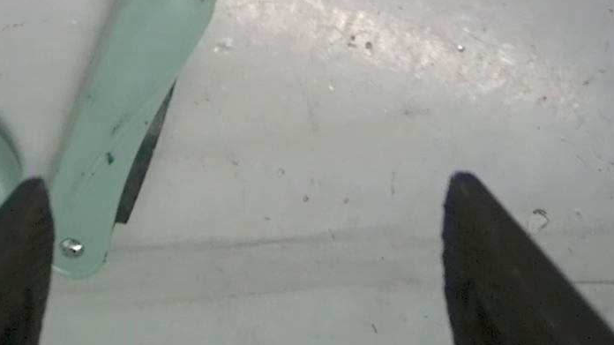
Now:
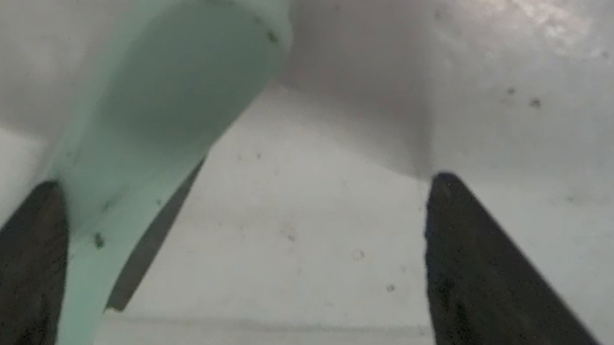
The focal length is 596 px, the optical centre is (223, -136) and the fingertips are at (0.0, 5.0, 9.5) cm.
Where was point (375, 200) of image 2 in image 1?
[285, 126]
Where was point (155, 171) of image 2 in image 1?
[143, 100]
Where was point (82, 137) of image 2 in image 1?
[96, 84]
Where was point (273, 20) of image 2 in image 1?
out of view
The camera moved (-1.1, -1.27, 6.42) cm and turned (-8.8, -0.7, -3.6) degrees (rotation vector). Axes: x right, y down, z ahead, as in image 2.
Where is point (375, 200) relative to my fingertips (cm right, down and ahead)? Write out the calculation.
Match in image 1: (285, 126)
Lens distortion: small
Without the rotation = (285, 126) rotated by (8.8, 0.7, 3.6) degrees = (276, 27)
Parallax in y = 27 - 200 = -173 px
Pixels from centre = 27 - (-136) = 163 px
Depth = (focal length * move down - pixels from centre * move ahead) / parallax = (596 * (-1.27) - 163 * 6.42) / (-173) = (-756.92 - 1046.46) / (-173) = -1803.38 / (-173) = 10.4 cm
Right of the camera ≈ 2.7 cm
Down from the camera ≈ 5.5 cm
From the fingertips = (right, down, depth) - fingertips = (2.7, 5.5, 10.4) - (0.0, 5.0, 9.5) = (2.7, 0.5, 0.9) cm
Between the fingers? maybe
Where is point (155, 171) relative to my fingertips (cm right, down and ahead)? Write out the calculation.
Match in image 1: (143, 100)
Lens distortion: small
Without the rotation = (143, 100) rotated by (8.8, 0.7, 3.6) degrees = (143, -6)
Parallax in y = -6 - 171 = -177 px
Pixels from centre = -6 - (-136) = 130 px
Depth = (focal length * move down - pixels from centre * move ahead) / parallax = (596 * (-1.27) - 130 * 6.42) / (-177) = (-756.92 - 834.6) / (-177) = -1591.52 / (-177) = 9.0 cm
Right of the camera ≈ -1.0 cm
Down from the camera ≈ 4.4 cm
From the fingertips = (right, down, depth) - fingertips = (-1.0, 4.4, 9.0) - (0.0, 5.0, 9.5) = (-1.0, -0.6, -0.5) cm
Between the fingers? yes
